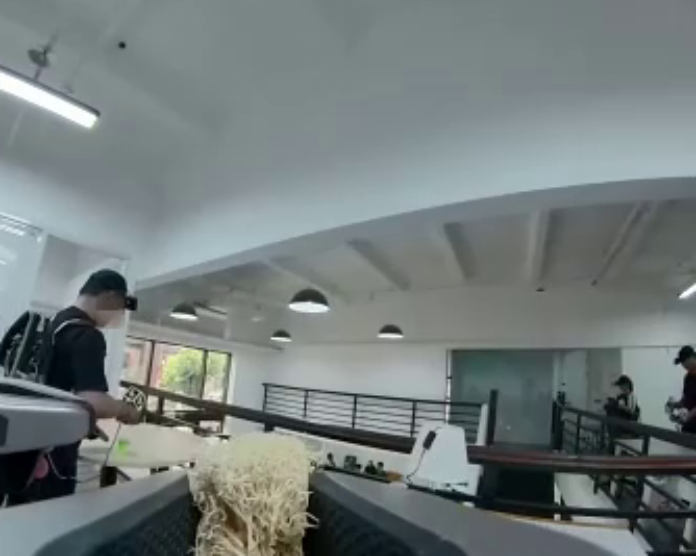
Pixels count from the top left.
- Depth to the point at (9, 165), please. Answer in cm. Round it. Write numbers in words.
- one hundred eighty-six centimetres
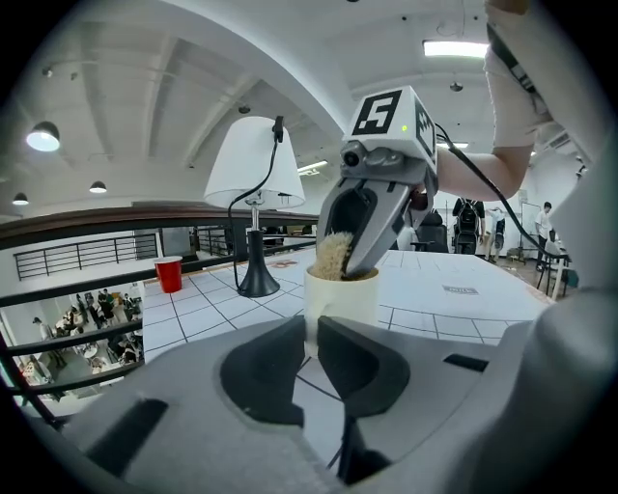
- Depth to the point at (422, 162), please. Answer in cm. Round it. Write numbers in words.
- ten centimetres
